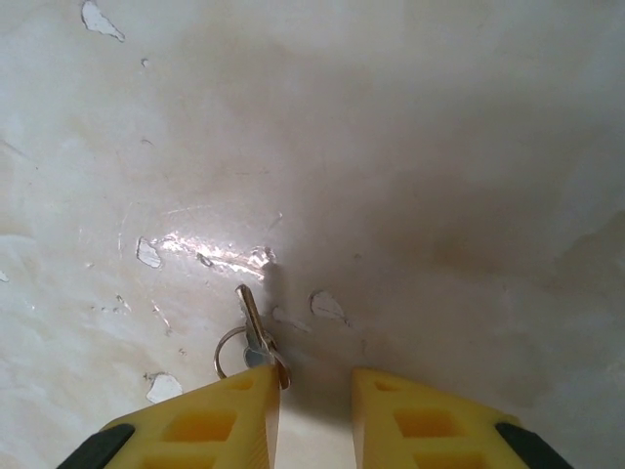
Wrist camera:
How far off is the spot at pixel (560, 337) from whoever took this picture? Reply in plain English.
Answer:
From the lens, the spot at pixel (560, 337) is about 76 millimeters away.
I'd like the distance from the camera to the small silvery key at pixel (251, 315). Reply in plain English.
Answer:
Looking through the camera, the small silvery key at pixel (251, 315) is about 92 millimeters away.
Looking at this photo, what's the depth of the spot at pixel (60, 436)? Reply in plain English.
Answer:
The distance between the camera and the spot at pixel (60, 436) comes out to 126 millimeters.
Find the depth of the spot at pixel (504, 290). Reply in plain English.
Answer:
The spot at pixel (504, 290) has a depth from the camera of 77 millimeters.
